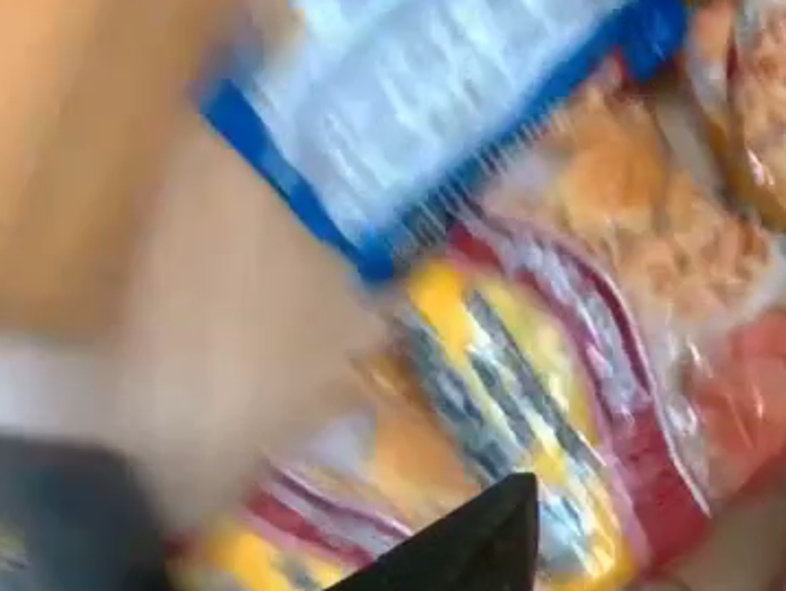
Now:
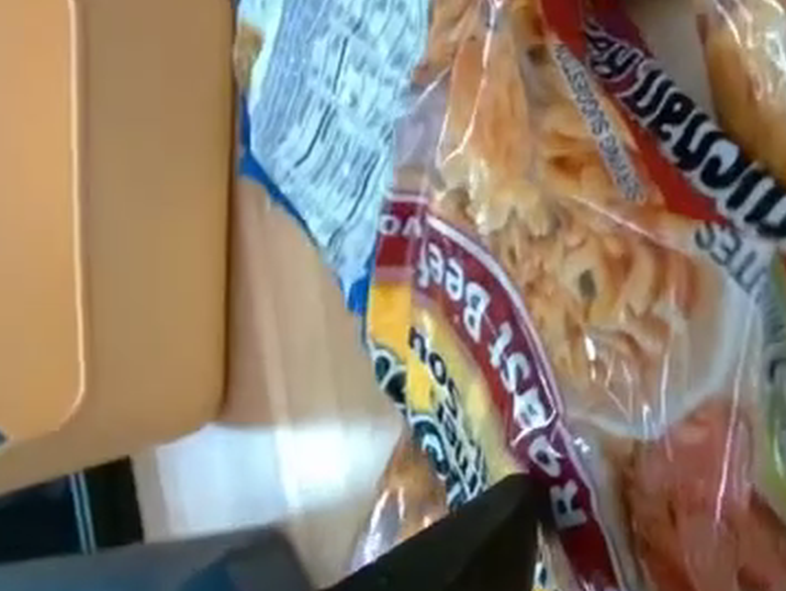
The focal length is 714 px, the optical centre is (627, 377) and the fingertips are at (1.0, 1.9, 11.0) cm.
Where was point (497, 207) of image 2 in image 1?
[598, 220]
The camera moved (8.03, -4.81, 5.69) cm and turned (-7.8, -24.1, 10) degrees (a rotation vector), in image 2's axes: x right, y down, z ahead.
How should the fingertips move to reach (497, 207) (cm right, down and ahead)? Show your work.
Match in image 1: (598, 220)
Lens distortion: small
Corrected for the turn = (598, 220) rotated by (7.8, 24.1, -10) degrees = (876, 79)
Parallax in x = 876 - 497 = 379 px
Pixels from centre = 876 - 627 = 249 px
Depth = (focal length × move right - pixels from centre × move ahead) / parallax = (714 × 8.03 - 249 × 5.69) / 379 = (5733.42 - 1416.81) / 379 = 4316.61 / 379 = 11.4 cm
Right of the camera = (x - centre x) × depth / focal length = (497 - 627) × 11.4 / 714 = -2.1 cm
Down from the camera = (y - centre y) × depth / focal length = (207 - 377) × 11.4 / 714 = -2.7 cm
Offset = (right, down, depth) - fingertips = (-2.1, -2.7, 11.4) - (1.0, 1.9, 11.0) = (-3.1, -4.6, 0.4) cm
Would closing now pinch that exact spot? no
